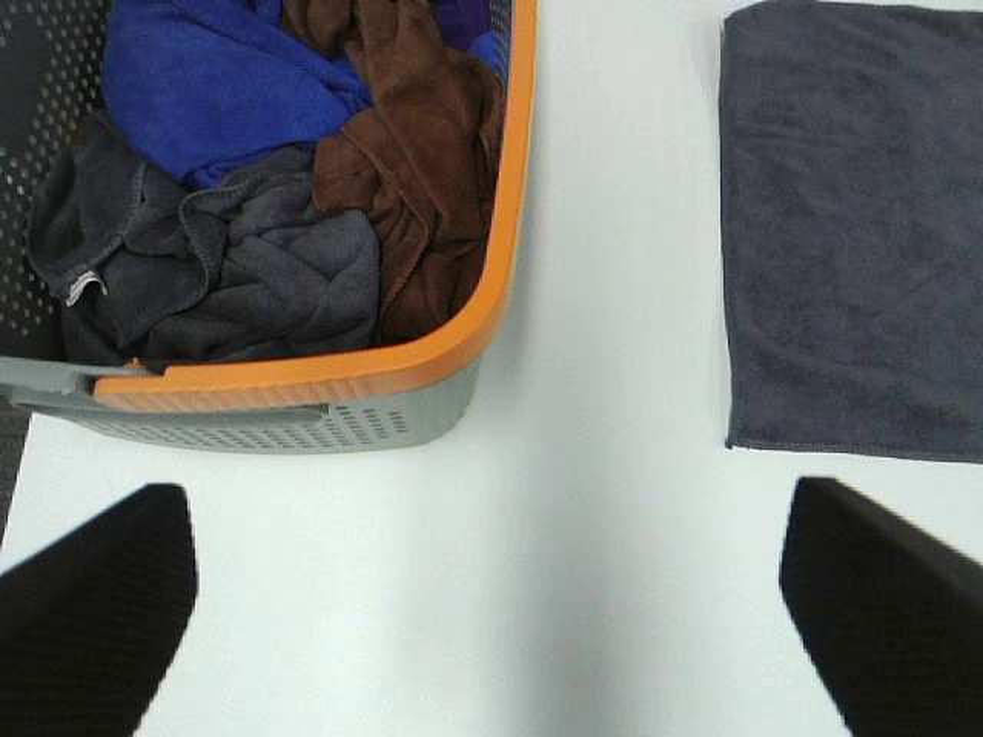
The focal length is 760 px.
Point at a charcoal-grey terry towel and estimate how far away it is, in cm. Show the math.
Position in the image: (231, 272)
Edge pixels: (29, 238), (375, 238)
Span in the image = 375 − 29 = 346 px
Real span ≈ 18.6 cm
Distance from the camera = focal length × real span / span in the image = 760 × 18.6 / 346 = 40.9 cm
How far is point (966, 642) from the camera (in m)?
0.081
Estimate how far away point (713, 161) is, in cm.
51.3
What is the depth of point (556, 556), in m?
0.422
